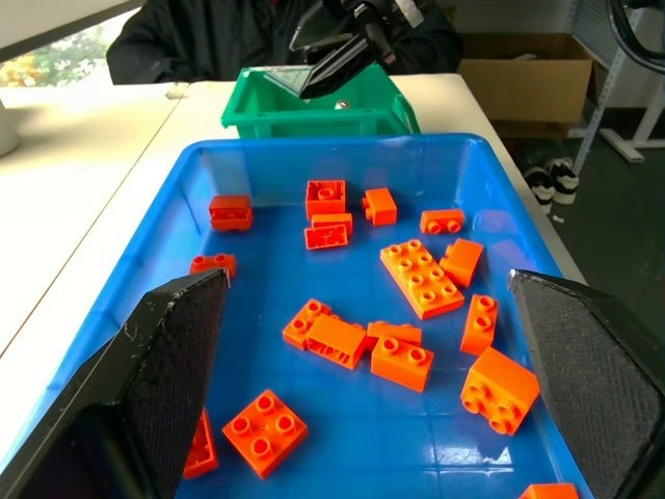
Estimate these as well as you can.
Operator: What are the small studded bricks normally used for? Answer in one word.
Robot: Building
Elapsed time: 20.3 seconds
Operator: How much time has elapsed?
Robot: The elapsed time is 20.3 seconds.
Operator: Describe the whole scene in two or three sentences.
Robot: A blue tray holding scattered orange toy bricks sits on a pale table, with a green bin just behind it. Two dark gripper fingers reach in from the sides, and a person in dark clothing is on the far side of the table. A cardboard box and a pair of shoes are on the floor in the background.
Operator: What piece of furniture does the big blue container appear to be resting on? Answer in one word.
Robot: Table
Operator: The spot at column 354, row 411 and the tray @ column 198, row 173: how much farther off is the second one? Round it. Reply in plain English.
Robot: Something like 11 centimeters.
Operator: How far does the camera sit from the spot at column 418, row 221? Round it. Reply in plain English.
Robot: Its depth is about 32 centimeters.
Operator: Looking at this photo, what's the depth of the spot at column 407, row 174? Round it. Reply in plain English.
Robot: Around 33 centimeters.
